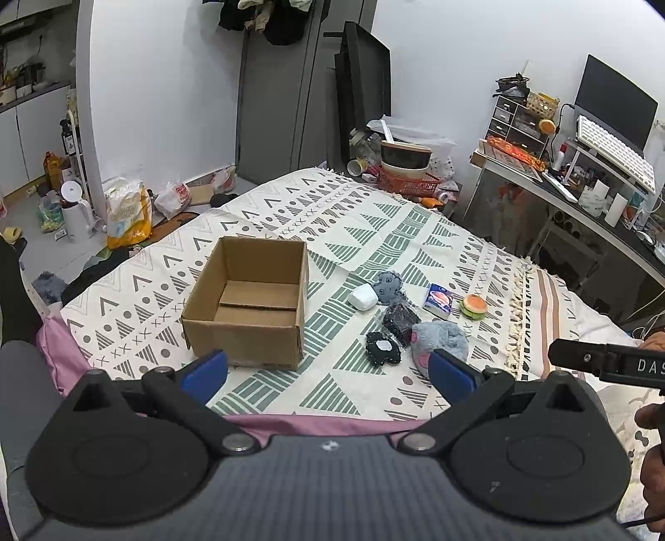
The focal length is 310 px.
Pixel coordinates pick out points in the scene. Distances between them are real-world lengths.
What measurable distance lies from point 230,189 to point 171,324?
4.522 ft

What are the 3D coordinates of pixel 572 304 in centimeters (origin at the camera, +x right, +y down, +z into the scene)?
(63.1, 6.9, 61.6)

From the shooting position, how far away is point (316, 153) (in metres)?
1.497

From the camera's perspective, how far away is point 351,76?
84.2 centimetres

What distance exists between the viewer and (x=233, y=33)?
3.993 ft

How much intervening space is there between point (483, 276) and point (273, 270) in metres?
0.459

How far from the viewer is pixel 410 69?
1.030 m

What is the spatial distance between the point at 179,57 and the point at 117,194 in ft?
2.374

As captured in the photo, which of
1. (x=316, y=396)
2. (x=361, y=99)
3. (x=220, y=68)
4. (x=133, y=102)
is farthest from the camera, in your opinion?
(x=220, y=68)

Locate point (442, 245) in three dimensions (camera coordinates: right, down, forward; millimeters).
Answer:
(271, -77, 703)

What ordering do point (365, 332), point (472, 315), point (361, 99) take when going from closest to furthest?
1. point (365, 332)
2. point (472, 315)
3. point (361, 99)

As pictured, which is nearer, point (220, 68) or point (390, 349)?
point (390, 349)

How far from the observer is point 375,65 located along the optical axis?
966 millimetres

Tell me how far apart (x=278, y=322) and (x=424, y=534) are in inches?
18.23

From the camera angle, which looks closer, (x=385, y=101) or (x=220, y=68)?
(x=385, y=101)

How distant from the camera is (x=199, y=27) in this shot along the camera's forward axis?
1036 mm

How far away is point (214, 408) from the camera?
1.155 feet

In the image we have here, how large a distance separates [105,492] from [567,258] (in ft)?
4.752

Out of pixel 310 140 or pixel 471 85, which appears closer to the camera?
pixel 471 85

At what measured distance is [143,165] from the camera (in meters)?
1.244

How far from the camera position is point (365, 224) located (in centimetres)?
74.2

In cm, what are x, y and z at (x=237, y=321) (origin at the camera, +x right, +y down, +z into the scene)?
(-14.7, 7.1, 48.1)

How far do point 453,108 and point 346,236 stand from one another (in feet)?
2.635
